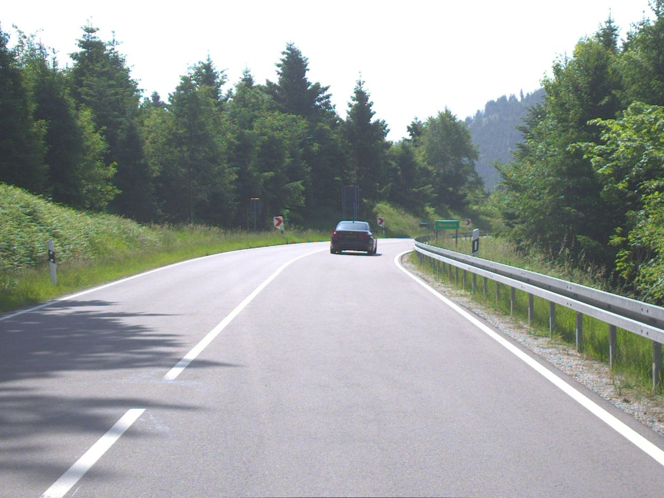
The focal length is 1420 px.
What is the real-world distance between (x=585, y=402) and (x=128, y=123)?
64966 millimetres

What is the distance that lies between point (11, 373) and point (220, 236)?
153 ft

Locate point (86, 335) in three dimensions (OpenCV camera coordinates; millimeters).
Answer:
(-3030, 1064, 17623)

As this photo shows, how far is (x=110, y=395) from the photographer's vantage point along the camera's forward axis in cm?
1182

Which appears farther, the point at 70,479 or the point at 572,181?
the point at 572,181

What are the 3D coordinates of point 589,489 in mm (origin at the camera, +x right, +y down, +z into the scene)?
(1424, 1318, 7853)

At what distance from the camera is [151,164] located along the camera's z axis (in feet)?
239

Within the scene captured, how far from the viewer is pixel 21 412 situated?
1090cm

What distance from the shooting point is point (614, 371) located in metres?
14.1

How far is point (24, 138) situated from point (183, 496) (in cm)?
4660

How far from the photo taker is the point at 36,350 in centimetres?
1603

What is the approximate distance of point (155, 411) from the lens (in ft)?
35.4

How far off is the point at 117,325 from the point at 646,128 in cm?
2221

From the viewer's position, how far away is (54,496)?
755 centimetres

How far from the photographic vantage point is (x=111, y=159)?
205ft

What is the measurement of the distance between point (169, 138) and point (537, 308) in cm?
5794

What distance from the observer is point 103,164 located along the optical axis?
63184mm

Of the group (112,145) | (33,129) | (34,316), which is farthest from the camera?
(112,145)

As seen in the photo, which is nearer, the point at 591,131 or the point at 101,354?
the point at 101,354

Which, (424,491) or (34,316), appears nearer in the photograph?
(424,491)

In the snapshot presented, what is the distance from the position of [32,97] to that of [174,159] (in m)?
24.6

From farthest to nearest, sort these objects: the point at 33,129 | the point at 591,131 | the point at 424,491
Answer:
the point at 33,129 → the point at 591,131 → the point at 424,491

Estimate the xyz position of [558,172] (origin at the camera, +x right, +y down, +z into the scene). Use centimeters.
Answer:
(732, -245, 4591)
